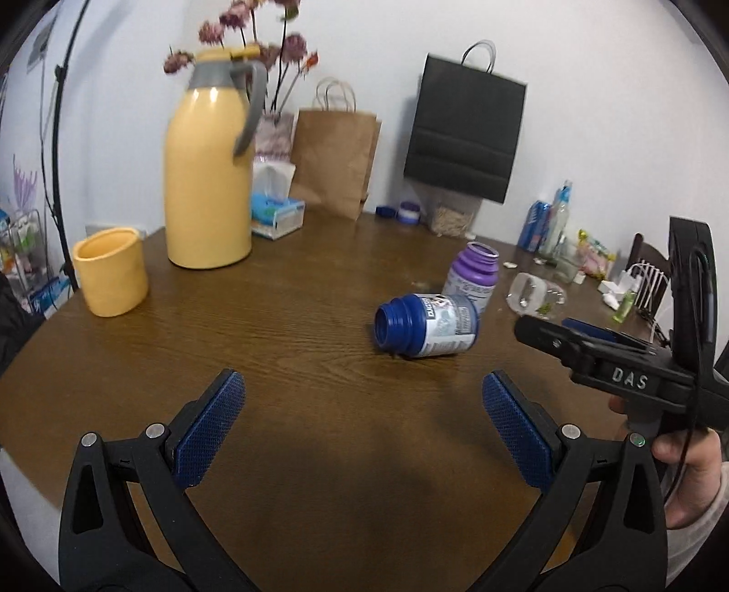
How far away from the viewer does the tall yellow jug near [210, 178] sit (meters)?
Approximately 0.293 meters.

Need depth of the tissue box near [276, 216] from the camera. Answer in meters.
Approximately 0.456 meters.

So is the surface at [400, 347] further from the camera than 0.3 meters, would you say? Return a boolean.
False

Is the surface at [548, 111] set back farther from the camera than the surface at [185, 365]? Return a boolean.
True

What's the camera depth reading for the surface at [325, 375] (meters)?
Approximately 0.245 meters.

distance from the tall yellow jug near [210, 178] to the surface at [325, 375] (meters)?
Approximately 0.271 meters.

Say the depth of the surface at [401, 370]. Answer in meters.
Approximately 0.266 meters.

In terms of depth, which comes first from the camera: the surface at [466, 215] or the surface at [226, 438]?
The surface at [226, 438].

